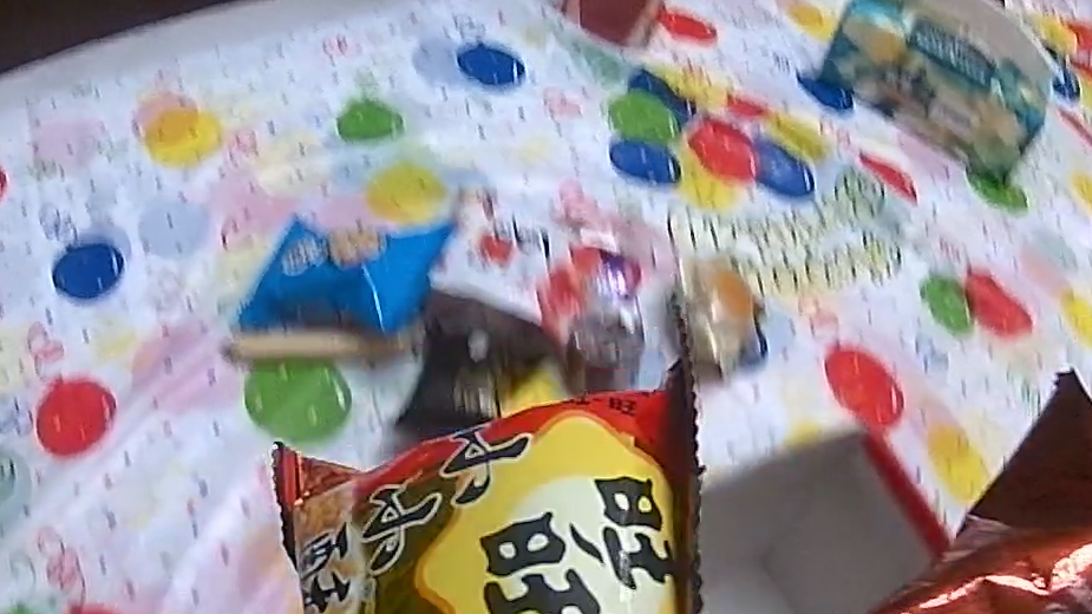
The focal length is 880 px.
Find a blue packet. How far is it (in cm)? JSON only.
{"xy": [365, 275], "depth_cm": 37.0}
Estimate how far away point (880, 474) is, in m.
0.277
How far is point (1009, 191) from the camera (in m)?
0.533
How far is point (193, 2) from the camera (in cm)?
168.4
